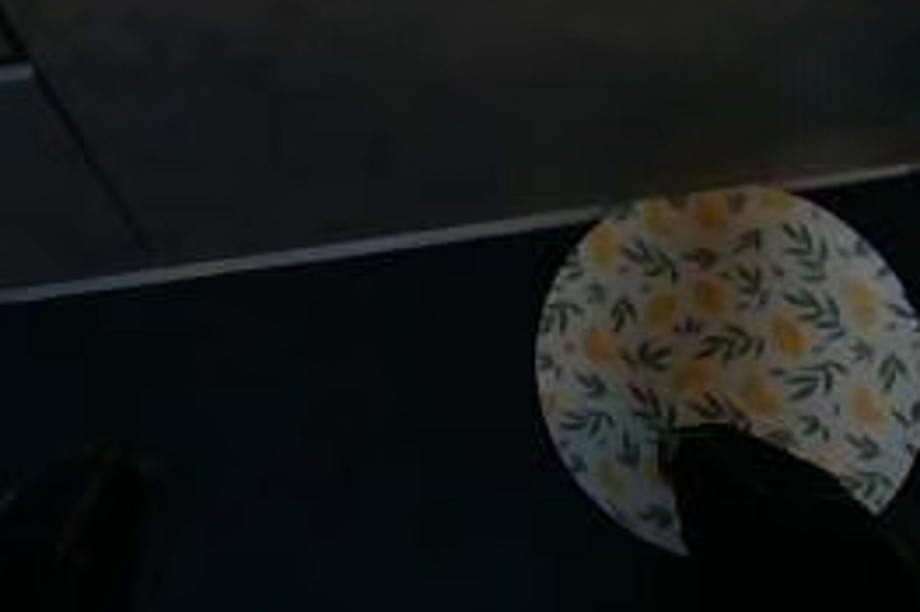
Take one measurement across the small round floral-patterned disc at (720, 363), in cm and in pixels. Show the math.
Actual span: about 18.8 cm
Endpoints: (544, 401), (917, 321)
Apparent span = sqrt((917 - 544)^2 + (401 - 321)^2) = 381 px
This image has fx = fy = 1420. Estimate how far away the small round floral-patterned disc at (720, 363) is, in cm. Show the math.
Depth = focal length * actual span / apparent span = 1420 * 18.8 / 381 = 70.1 cm
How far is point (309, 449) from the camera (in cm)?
70.5
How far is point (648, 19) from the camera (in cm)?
43.3
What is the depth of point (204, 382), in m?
0.716
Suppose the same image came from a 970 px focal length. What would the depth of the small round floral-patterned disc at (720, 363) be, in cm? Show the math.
Depth = focal length * actual span / apparent span = 970 * 18.8 / 381 = 47.9 cm
